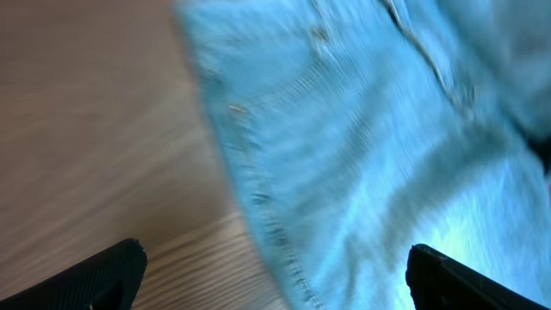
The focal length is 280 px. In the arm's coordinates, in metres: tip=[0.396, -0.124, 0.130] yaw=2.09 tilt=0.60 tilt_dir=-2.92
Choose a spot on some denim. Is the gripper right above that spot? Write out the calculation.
Denim: pixel (375, 98)
Going straight down, the gripper lands at: (242, 216)
Offset right in the image ≈ 0.122 m
Offset up in the image ≈ 0.107 m
Image right, in the arm's axes = (cos(yaw), sin(yaw)) = (cos(2.09), sin(2.09)) = (-0.496, 0.868)
Image up, in the arm's axes = (-sin(yaw), cos(yaw)) = (-0.868, -0.496)
Move = offset right × image right + offset up × image up = 0.122 × (-0.496, 0.868) + 0.107 × (-0.868, -0.496) = (-0.153, 0.053) m
Goal = tip + move = (0.396, -0.124) + (-0.153, 0.053) = (0.243, -0.071) m
Distance to move = √((-0.153)² + 0.053²) = 0.162 m
Lined up (within 0.02 m)? 0.162 ≥ 0.02, so no
